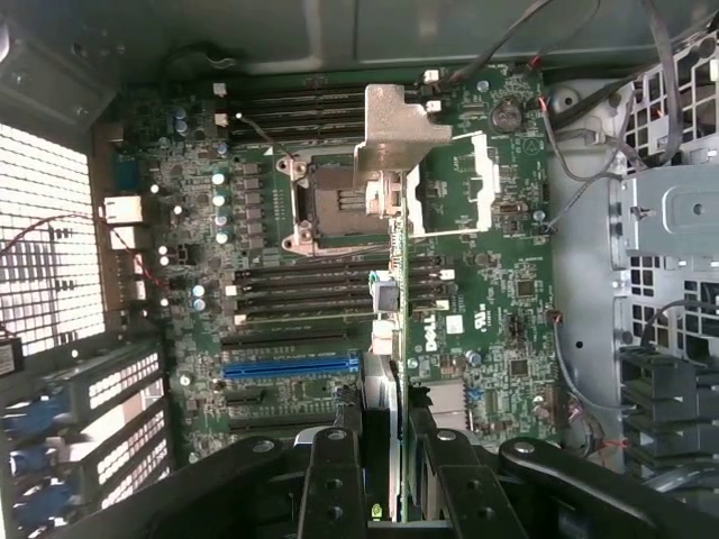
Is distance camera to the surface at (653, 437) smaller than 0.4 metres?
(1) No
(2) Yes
(2)
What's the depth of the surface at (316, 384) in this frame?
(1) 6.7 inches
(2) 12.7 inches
(2)
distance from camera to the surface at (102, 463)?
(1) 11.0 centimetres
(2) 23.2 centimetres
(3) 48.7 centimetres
(2)
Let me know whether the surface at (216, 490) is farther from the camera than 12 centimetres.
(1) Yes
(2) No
(2)
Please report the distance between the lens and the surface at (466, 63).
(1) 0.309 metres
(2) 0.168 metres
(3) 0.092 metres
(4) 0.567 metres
(1)
